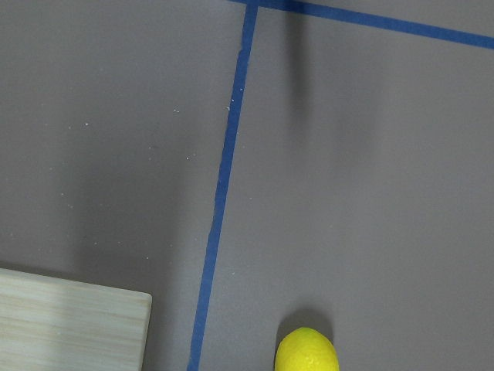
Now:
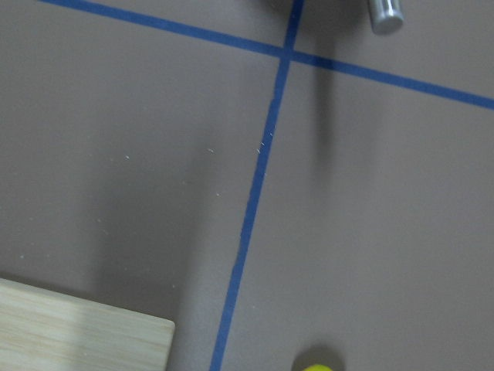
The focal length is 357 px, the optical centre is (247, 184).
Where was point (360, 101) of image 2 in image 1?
[337, 47]
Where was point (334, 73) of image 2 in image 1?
[307, 17]
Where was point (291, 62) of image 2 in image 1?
[259, 7]
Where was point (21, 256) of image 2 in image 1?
out of view
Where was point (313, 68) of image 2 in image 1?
[284, 12]
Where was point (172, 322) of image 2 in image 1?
[148, 295]
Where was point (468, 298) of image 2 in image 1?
[457, 251]
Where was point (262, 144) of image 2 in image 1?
[231, 101]
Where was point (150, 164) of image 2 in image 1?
[112, 129]
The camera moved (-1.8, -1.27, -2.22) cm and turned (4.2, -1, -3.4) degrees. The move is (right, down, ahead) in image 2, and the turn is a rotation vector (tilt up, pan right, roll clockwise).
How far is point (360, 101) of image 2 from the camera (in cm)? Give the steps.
Match in image 1: (337, 47)
Lens distortion: small
With the camera's turn undone = (337, 47) rotated by (-4.2, 1, 3.4) degrees = (348, 81)
Disparity in y = 81 - 101 = -20 px
Pixels from centre = 81 - 184 = -103 px
Depth = (focal length · move down - pixels from centre · move ahead) / disparity = (357 · (-1.27) - (-103) · (-2.22)) / (-20) = (-453.39 - 228.66) / (-20) = -682.05 / (-20) = 34.1 cm
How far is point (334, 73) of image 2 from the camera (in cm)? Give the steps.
Match in image 1: (307, 17)
Lens distortion: small
With the camera's turn undone = (307, 17) rotated by (-4.2, 1, 3.4) degrees = (320, 51)
Disparity in y = 51 - 73 = -22 px
Pixels from centre = 51 - 184 = -133 px
Depth = (focal length · move down - pixels from centre · move ahead) / disparity = (357 · (-1.27) - (-133) · (-2.22)) / (-22) = (-453.39 - 295.26) / (-22) = -748.65 / (-22) = 34.0 cm
